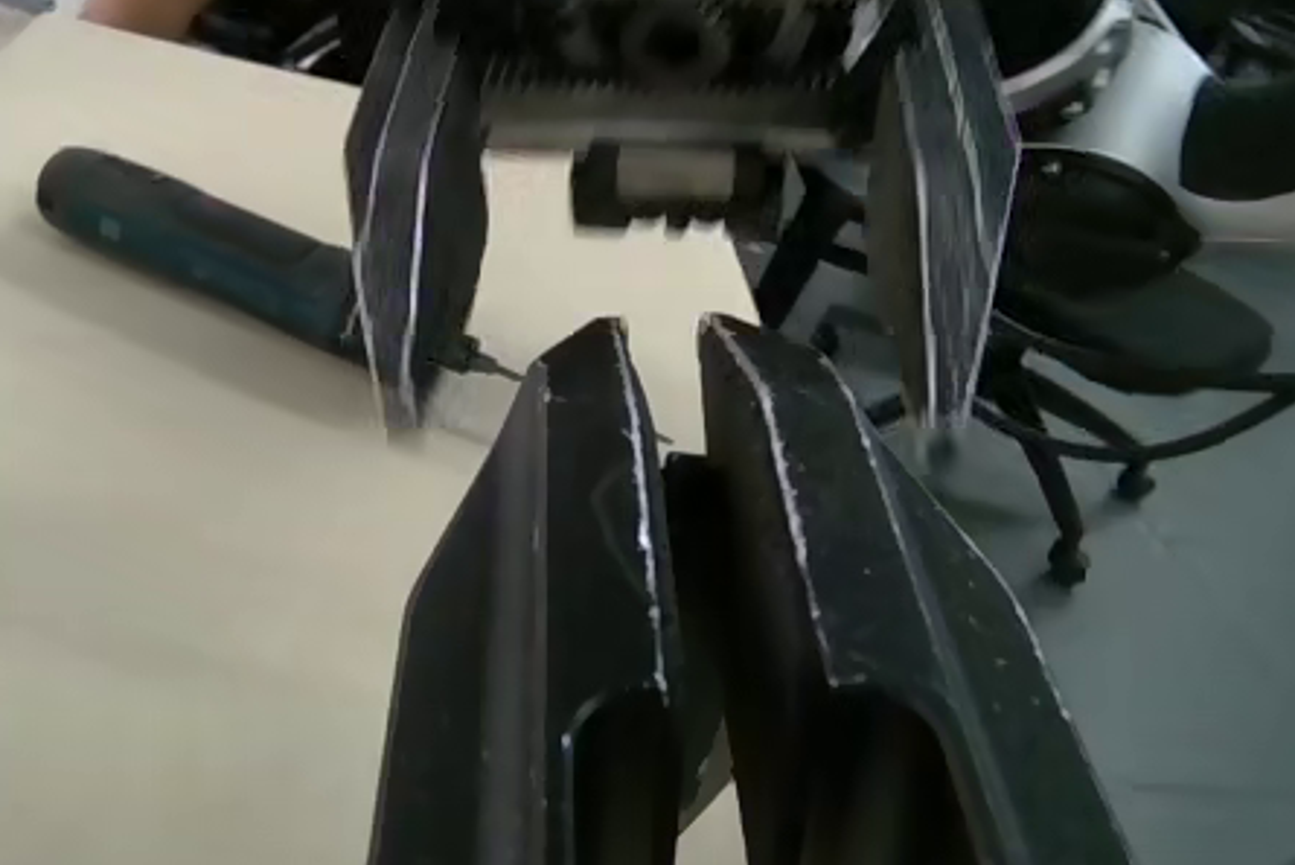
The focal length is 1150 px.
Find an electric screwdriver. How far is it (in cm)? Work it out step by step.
Pixel: (112, 202)
Edges: (194, 289), (229, 206)
Size in the image = sqrt((229 - 194)**2 + (289 - 206)**2) = 90 px
Physical size ~ 3.4 cm
Distance = focal length * physical size / size in the image = 1150 * 3.4 / 90 = 43.4 cm
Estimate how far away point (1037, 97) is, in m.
0.287
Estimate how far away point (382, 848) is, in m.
0.057
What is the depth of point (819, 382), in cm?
8.0
